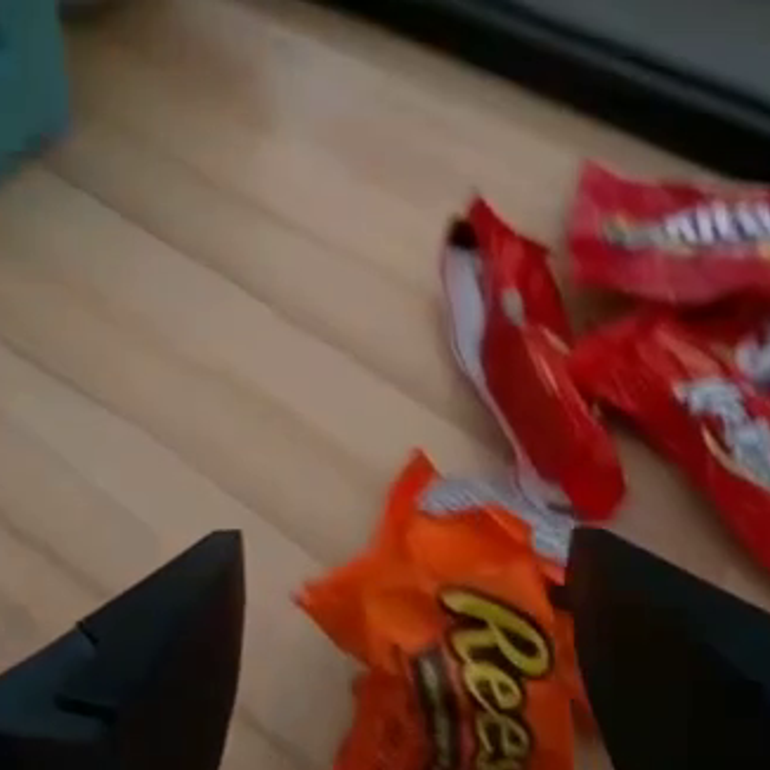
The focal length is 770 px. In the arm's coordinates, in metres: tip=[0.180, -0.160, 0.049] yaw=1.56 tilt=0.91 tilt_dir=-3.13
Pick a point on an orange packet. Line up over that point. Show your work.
Orange packet: at (464, 686)
Where the gripper would land: (384, 617)
Error right in the picture ≈ 0.012 m
Error up in the picture ≈ -0.011 m
Picture right, in the arm's axes = (cos(yaw), sin(yaw)) = (cos(1.56), sin(1.56)) = (0.011, 1.000)
Picture up, in the arm's axes = (-sin(yaw), cos(yaw)) = (-1.000, 0.011)
Move = error right × picture right + error up × picture up = 0.012 × (0.011, 1.000) + (-0.011) × (-1.000, 0.011) = (0.011, 0.012) m
Goal = tip + move = (0.180, -0.160) + (0.011, 0.012) = (0.191, -0.148) m
Distance to move = √(0.011² + 0.012²) = 0.016 m
Already lined up (within 0.02 m)? 0.016 < 0.02, so yes
